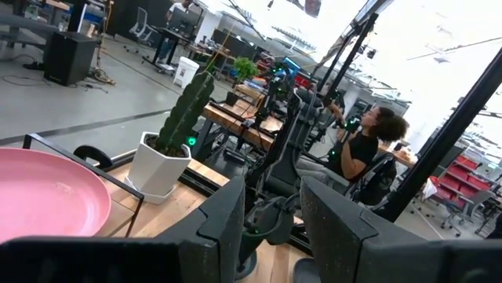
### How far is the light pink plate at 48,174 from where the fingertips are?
That's about 35.0 centimetres.

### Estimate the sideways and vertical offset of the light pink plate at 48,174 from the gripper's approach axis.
The gripper should go 27.6 centimetres left and 9.3 centimetres down.

